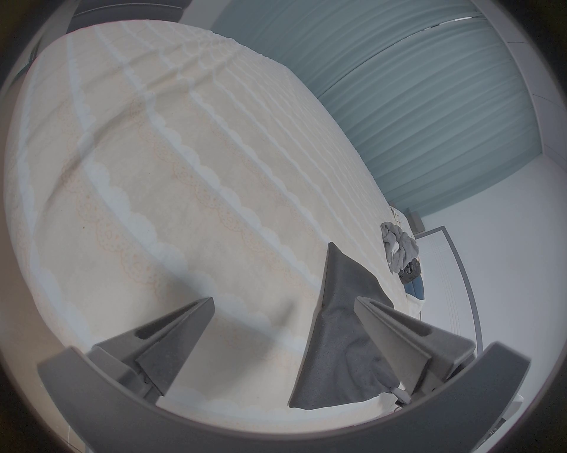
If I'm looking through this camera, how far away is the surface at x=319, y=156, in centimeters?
36.0 cm
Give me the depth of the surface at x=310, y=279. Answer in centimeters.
18.0 cm
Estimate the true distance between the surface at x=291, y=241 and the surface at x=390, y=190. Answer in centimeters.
177.0 cm
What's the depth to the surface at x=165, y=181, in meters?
0.105 m
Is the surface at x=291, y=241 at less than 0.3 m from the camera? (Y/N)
Y
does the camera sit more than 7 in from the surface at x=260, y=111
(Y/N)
Y
